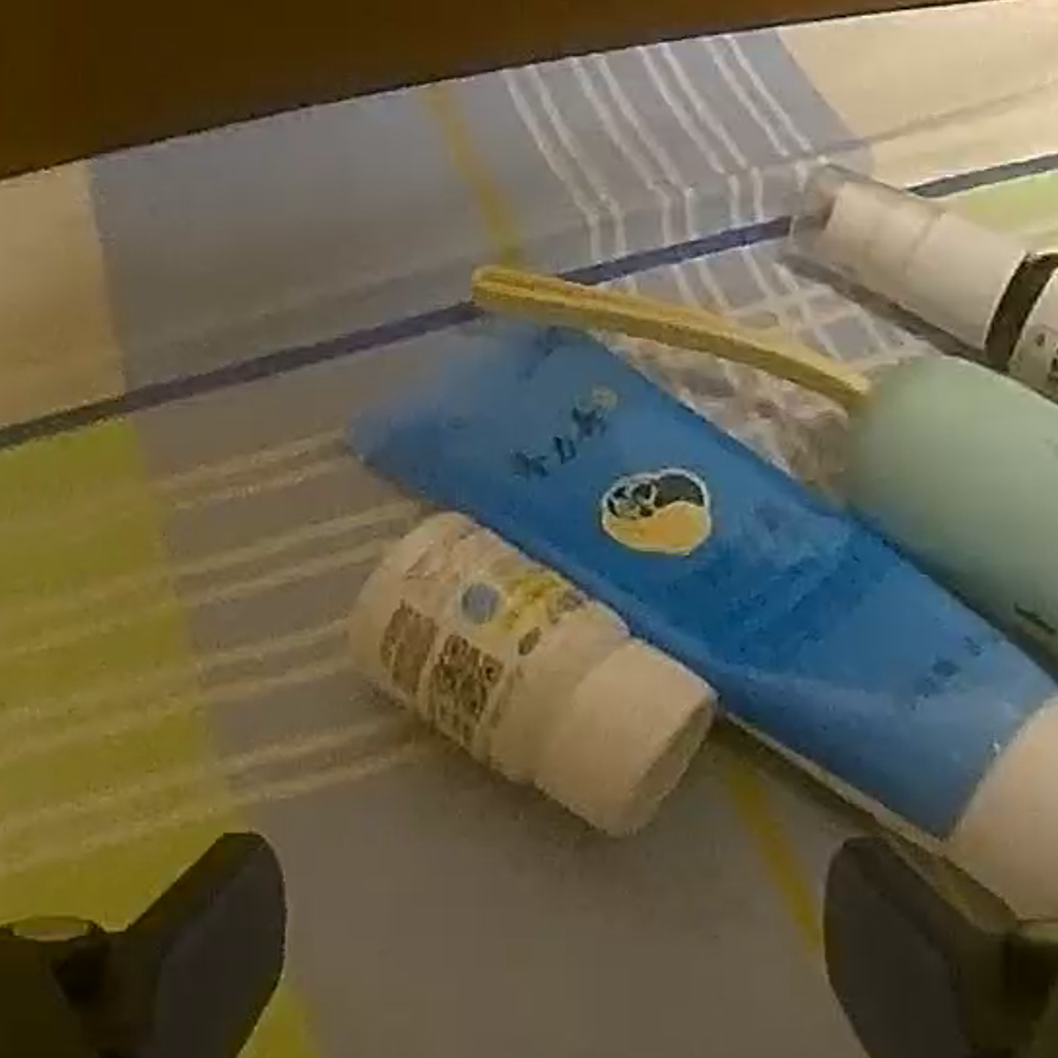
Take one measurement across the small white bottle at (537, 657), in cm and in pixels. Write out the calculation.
Actual span ≈ 2.7 cm
Opposite edges: (468, 758), (582, 594)
Span in the image = √((582 - 468)² + (758 - 594)²) = 200 px
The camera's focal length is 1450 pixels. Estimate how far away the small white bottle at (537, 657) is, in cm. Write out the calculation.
Depth = focal length · actual span / span in the image = 1450 · 2.7 / 200 = 19.6 cm
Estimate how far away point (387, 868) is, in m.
0.200
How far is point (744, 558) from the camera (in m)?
0.218
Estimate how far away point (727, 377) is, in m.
0.249
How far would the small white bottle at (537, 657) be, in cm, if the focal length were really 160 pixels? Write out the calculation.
Depth = focal length · actual span / span in the image = 160 · 2.7 / 200 = 2.2 cm
